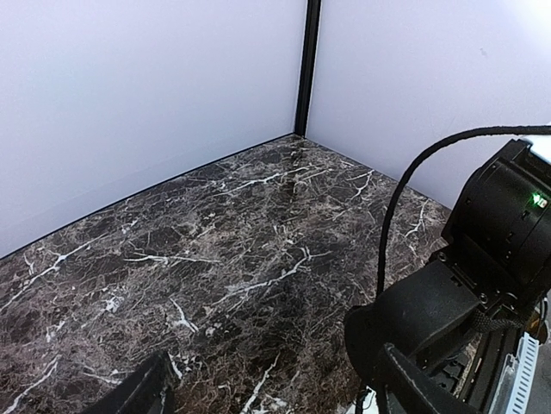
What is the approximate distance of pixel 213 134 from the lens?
0.747 m

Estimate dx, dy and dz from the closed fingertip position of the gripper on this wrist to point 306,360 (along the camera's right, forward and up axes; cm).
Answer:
(4.8, 25.7, -14.5)

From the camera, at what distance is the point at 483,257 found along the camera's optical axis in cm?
15.1

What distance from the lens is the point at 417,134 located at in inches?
28.21

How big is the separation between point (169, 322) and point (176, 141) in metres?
0.438

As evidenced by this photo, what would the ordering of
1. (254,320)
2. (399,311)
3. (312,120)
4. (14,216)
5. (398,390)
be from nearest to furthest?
(398,390), (399,311), (254,320), (14,216), (312,120)

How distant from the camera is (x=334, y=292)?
442mm

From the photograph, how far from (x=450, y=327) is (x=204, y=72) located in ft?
2.251

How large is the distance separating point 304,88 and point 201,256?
668 mm

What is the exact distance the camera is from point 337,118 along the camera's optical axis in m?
0.888

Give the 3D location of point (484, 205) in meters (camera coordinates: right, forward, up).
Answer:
(0.127, 0.142, 0.001)

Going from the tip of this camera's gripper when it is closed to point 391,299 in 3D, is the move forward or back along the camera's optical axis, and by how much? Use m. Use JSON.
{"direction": "forward", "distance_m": 0.044}

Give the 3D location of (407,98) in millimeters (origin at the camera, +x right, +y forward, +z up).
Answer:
(373, 695, 292)

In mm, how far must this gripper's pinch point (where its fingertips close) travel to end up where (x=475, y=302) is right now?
117

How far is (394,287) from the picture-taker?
0.458 feet

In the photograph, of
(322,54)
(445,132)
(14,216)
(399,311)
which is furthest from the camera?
(322,54)

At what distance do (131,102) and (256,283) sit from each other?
439 mm

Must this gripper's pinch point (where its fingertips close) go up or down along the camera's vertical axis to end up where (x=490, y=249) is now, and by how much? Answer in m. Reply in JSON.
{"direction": "up", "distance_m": 0.029}

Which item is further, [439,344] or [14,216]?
[14,216]

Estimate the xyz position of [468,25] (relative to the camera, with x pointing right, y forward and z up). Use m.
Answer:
(0.470, 0.489, 0.428)

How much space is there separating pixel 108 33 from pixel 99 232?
386 mm

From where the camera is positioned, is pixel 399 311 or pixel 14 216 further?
pixel 14 216

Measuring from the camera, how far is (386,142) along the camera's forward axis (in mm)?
799

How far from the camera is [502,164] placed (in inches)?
5.61

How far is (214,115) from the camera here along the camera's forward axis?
0.720 metres

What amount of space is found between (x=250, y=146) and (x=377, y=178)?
1.239 ft

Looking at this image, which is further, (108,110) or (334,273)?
(108,110)
